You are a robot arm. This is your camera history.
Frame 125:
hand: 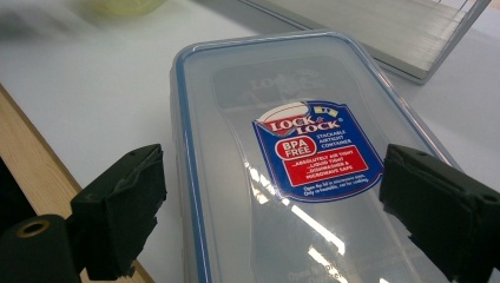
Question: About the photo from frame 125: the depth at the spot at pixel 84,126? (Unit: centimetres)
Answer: 21.1

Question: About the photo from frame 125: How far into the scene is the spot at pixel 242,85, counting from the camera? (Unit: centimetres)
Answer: 14.4

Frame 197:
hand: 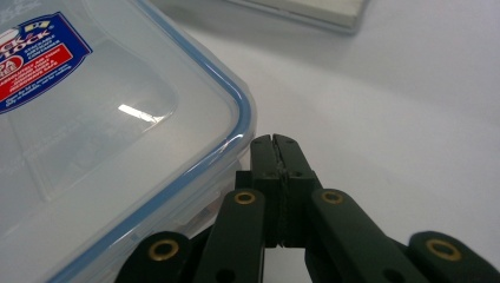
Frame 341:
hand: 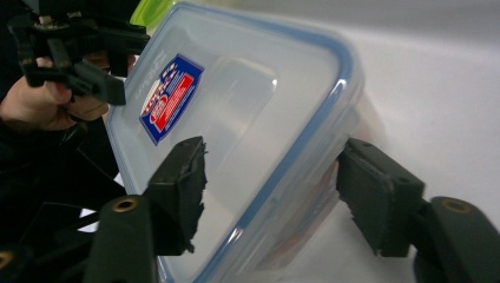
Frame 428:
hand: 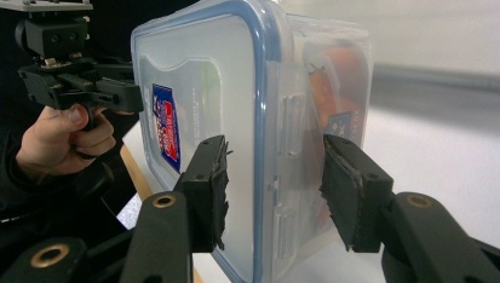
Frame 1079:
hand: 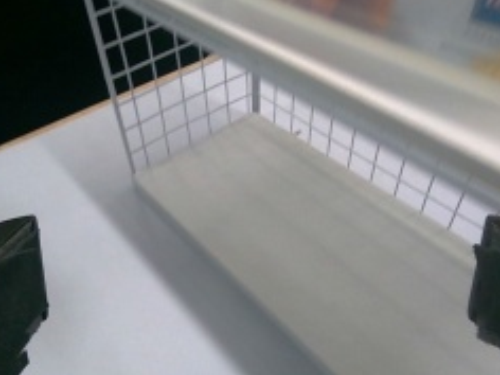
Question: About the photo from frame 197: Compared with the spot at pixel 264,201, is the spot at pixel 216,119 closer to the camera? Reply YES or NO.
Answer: NO

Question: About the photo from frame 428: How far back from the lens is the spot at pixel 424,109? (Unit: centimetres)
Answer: 22.0

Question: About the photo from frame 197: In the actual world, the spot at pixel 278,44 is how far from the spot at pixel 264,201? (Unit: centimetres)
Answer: 16.0

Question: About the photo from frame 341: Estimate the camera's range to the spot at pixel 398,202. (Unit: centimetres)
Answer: 6.5

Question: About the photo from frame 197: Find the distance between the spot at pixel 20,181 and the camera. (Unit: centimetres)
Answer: 16.8

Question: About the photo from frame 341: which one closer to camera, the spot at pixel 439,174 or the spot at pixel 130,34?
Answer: spot at pixel 439,174

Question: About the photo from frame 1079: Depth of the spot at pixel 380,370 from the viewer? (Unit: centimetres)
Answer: 28.4

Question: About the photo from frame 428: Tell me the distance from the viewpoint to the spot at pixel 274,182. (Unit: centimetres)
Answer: 8.7

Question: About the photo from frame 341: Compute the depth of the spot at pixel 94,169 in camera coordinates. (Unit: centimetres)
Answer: 47.7

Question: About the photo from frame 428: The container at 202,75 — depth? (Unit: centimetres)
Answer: 13.0

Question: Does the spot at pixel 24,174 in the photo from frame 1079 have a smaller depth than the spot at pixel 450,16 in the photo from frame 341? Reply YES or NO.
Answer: NO

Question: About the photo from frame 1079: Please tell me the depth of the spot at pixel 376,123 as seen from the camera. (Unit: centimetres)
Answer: 16.9

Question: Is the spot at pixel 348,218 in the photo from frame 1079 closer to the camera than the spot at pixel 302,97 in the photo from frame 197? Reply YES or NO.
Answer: NO

